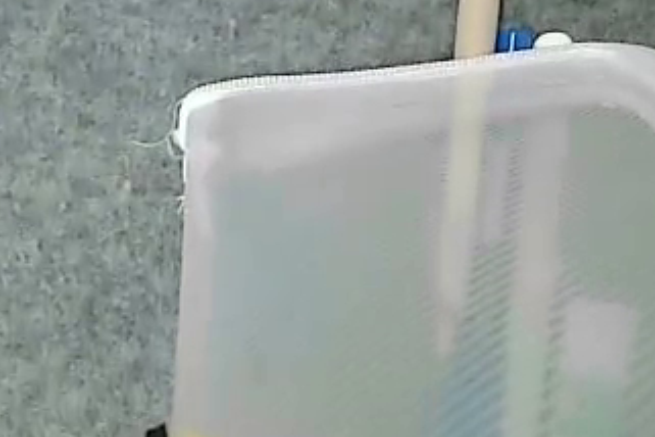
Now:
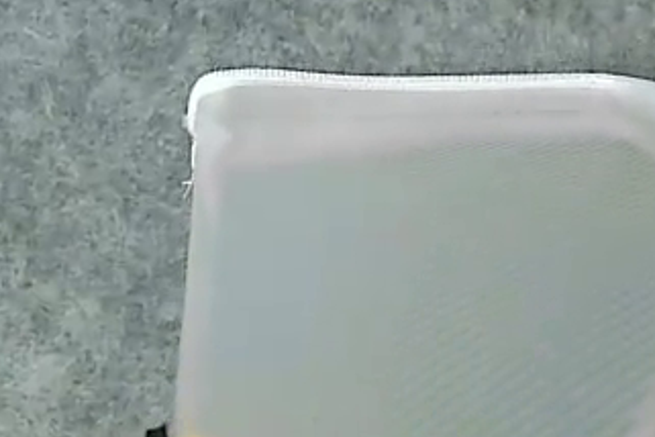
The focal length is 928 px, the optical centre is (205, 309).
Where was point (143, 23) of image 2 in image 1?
out of view
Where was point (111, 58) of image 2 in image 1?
out of view
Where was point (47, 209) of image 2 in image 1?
out of view
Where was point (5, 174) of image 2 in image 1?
out of view
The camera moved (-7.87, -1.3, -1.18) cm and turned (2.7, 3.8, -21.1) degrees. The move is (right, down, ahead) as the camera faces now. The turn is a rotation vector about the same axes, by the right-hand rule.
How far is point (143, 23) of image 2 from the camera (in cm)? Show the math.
Same point in image 1: out of view, so can't triangulate
Depth ≈ 25.3 cm
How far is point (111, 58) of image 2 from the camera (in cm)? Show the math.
Same point in image 1: out of view, so can't triangulate
Depth ≈ 25.4 cm
